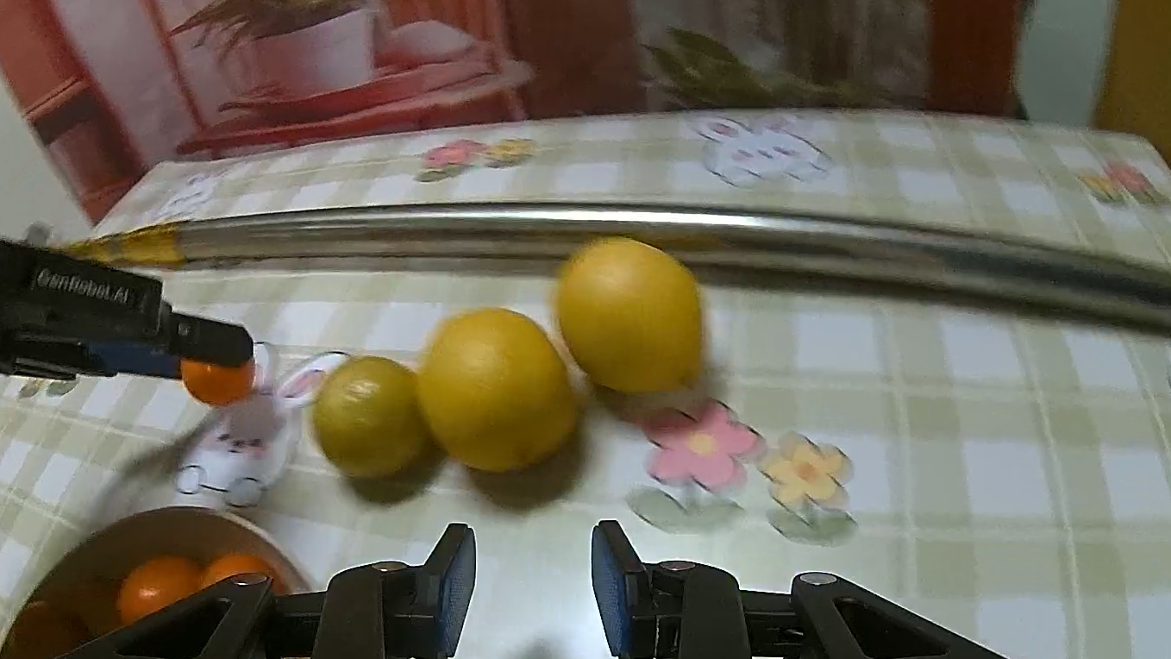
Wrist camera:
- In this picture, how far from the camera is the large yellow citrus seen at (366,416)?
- 0.252 m
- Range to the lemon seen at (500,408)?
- 0.234 m
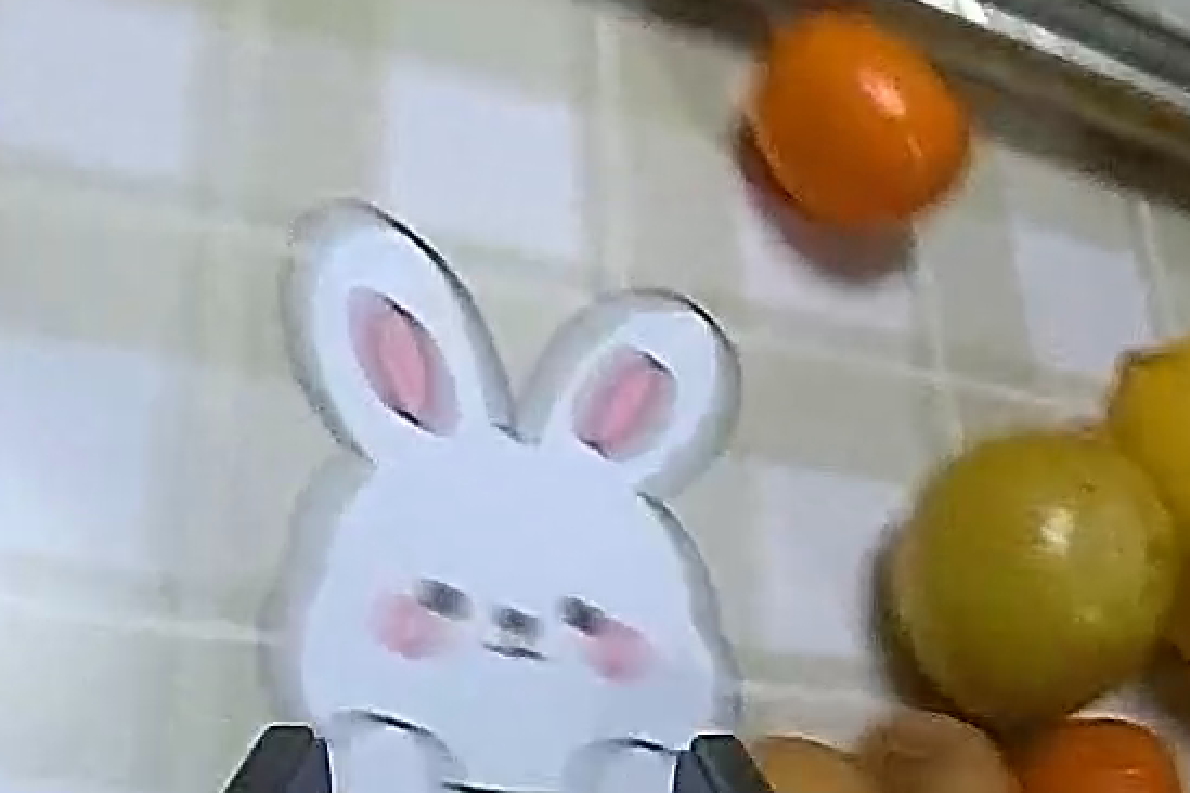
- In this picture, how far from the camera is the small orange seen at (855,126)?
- 0.274 m
